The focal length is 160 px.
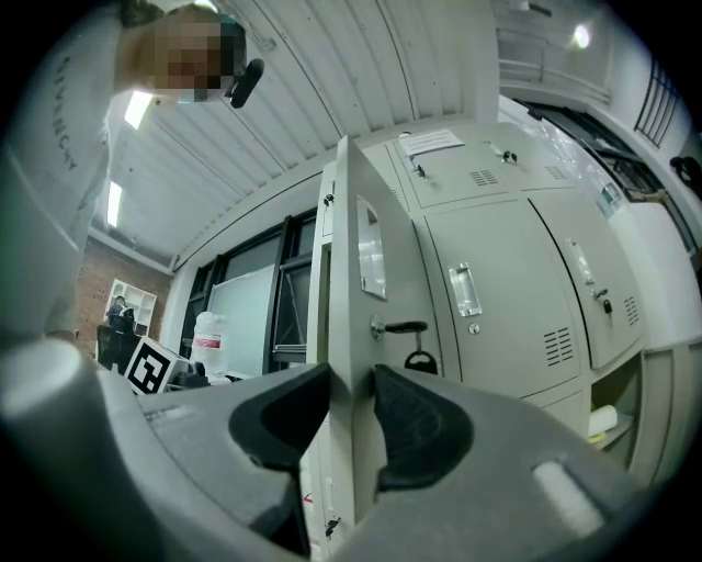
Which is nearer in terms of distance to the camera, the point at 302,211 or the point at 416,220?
the point at 416,220

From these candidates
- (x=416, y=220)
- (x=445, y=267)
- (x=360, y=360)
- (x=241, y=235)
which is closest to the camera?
(x=360, y=360)

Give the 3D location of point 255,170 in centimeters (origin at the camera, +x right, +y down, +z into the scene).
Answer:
(-114.6, -129.9, 158.3)

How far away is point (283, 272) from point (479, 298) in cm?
163.6

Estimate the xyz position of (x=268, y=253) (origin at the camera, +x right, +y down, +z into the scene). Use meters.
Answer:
(-1.115, -0.364, 2.054)

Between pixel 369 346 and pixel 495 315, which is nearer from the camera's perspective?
pixel 369 346

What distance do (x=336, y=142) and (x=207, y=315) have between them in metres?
1.98

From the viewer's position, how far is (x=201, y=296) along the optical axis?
228.3 centimetres

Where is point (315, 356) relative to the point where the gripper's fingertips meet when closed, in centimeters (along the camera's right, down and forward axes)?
(-7.8, 12.5, 25.6)

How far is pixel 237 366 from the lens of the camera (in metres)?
1.51

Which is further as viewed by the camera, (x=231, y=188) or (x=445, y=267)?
(x=231, y=188)

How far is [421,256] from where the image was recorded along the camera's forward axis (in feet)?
1.16

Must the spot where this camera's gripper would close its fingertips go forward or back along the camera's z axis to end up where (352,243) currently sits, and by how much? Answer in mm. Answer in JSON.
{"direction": "forward", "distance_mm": 19}

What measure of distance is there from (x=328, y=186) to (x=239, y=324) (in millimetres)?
1882

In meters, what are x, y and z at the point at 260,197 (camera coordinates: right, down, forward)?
(-1.143, -1.043, 1.790)

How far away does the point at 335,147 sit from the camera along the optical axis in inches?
57.76

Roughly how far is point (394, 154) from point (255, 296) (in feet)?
6.19

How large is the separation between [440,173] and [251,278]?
2.16 meters

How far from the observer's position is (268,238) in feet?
7.13

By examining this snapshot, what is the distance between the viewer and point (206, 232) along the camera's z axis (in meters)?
2.29

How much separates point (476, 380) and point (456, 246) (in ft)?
0.89

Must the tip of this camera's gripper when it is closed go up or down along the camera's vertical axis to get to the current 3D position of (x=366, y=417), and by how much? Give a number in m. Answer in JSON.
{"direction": "down", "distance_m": 0.044}

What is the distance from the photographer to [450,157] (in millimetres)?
425

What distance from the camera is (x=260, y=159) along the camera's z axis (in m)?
1.47

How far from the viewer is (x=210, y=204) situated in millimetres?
1865

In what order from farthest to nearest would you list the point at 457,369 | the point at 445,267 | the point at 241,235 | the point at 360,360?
the point at 241,235
the point at 445,267
the point at 457,369
the point at 360,360

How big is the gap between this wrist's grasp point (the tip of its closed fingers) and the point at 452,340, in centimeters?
25.7
